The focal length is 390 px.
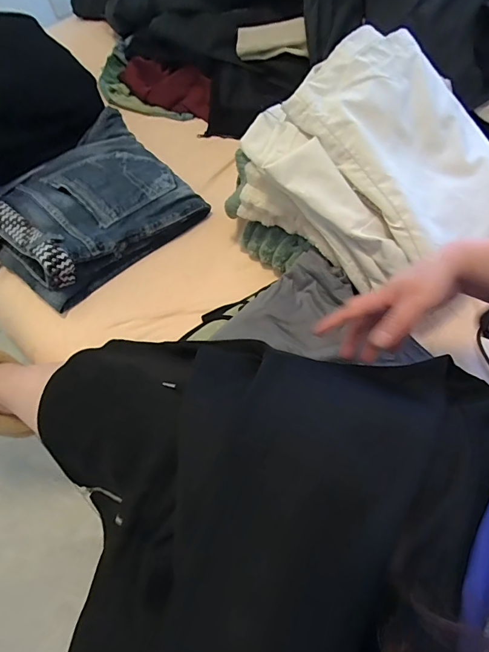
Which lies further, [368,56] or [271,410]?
[368,56]

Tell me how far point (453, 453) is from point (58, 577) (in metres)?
0.930

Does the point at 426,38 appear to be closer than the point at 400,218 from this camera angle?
No

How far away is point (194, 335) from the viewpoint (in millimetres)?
586

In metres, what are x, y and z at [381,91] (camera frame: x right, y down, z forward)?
(0.182, -0.312, 0.513)

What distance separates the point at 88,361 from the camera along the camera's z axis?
52.9cm

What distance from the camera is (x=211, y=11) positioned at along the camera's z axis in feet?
2.781

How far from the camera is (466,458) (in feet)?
1.048

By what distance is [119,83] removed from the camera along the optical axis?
2.918 ft

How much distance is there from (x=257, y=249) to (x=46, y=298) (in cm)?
34.6

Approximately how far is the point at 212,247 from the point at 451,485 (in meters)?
0.524

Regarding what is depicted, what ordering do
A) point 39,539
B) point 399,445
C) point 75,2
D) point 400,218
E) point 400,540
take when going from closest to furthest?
1. point 400,540
2. point 399,445
3. point 400,218
4. point 39,539
5. point 75,2

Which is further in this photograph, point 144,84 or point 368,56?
point 144,84

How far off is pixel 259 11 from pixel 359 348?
745mm

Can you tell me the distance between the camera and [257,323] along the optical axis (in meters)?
0.535

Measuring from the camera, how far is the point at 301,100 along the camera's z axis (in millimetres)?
498

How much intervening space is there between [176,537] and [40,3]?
2251 mm

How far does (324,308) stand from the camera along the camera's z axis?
55.2 centimetres

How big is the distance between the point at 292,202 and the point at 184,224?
0.245 metres

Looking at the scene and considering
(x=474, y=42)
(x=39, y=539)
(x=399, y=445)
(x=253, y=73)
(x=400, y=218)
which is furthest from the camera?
(x=39, y=539)

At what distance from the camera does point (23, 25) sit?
2.664ft

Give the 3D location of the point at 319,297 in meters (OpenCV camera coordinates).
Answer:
(0.107, -0.041, 0.555)

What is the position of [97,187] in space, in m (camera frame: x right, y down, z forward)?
(-0.244, -0.231, 0.670)
